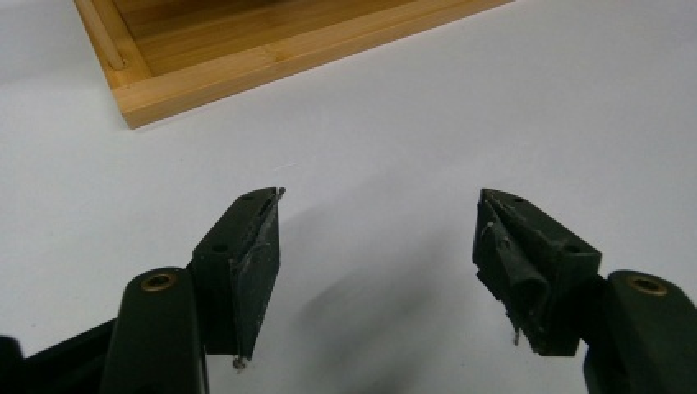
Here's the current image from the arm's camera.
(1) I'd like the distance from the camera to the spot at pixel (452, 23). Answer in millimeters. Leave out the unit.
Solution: 236
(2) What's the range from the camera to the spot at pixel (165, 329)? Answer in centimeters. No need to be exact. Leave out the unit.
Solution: 6
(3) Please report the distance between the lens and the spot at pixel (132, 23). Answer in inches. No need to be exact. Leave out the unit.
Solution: 8
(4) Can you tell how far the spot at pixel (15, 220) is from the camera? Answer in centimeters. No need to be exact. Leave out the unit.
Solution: 13
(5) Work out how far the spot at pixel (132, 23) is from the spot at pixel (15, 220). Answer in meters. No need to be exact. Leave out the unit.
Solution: 0.14
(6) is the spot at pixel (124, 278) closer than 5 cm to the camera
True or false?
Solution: false
